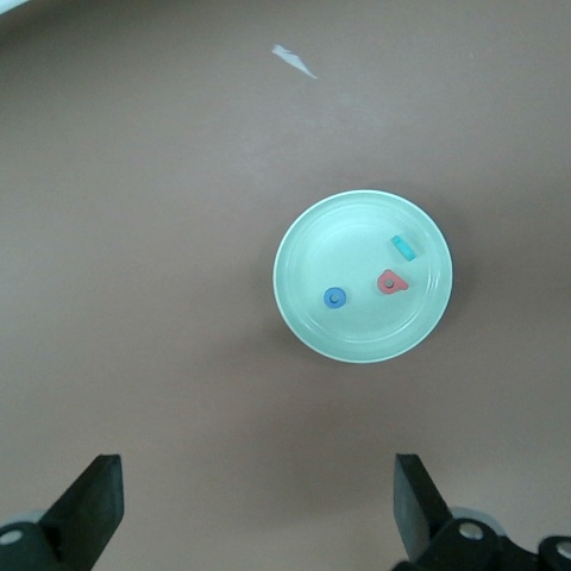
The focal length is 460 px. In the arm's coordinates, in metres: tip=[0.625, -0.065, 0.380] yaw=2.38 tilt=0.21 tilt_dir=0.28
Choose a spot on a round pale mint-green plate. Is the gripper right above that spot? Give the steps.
Round pale mint-green plate: at (337, 244)
Spot straight below the gripper: (316, 255)
Gap right in the image ≈ 0.023 m
Gap up in the image ≈ 0.012 m
Image right, in the arm's axes = (cos(yaw), sin(yaw)) = (cos(2.38), sin(2.38)) = (-0.724, 0.690)
Image up, in the arm's axes = (-sin(yaw), cos(yaw)) = (-0.690, -0.724)
Move = gap right * image right + gap up * image up = 0.023 * (-0.724, 0.690) + 0.012 * (-0.690, -0.724) = (-0.025, 0.007) m
Goal = tip + move = (0.625, -0.065) + (-0.025, 0.007) = (0.600, -0.058) m
Distance to move = sqrt((-0.025)^2 + 0.007^2) = 0.026 m
Lined up (within 0.02 m)? 0.026 >= 0.02, so no
